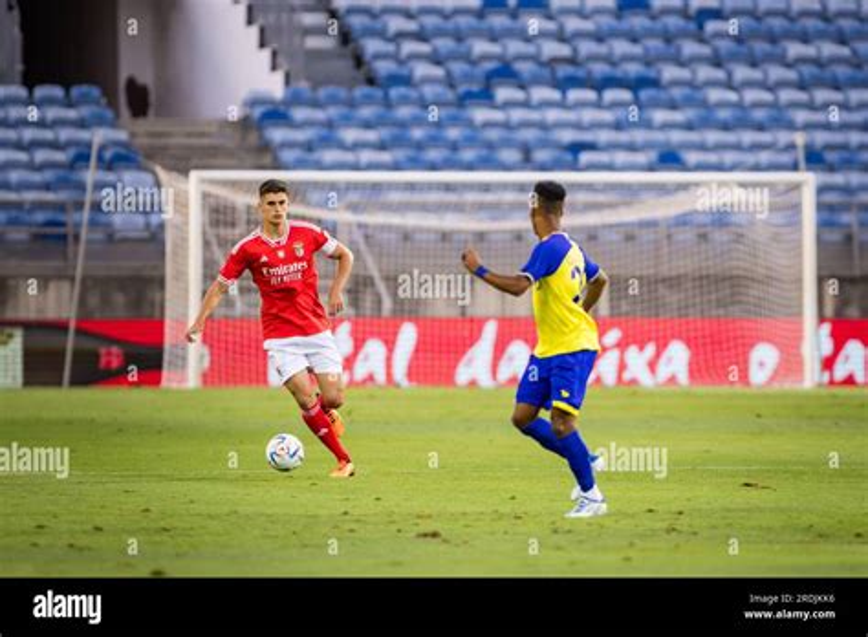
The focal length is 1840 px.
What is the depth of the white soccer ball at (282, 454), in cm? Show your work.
Endpoints: (265, 452), (304, 453)
Actual size ≈ 28.2 cm
Apparent size = √((304 − 265)² + (453 − 452)²) = 39 px
Depth = focal length × actual size / apparent size = 1840 × 28.2 / 39 = 1330.5 cm
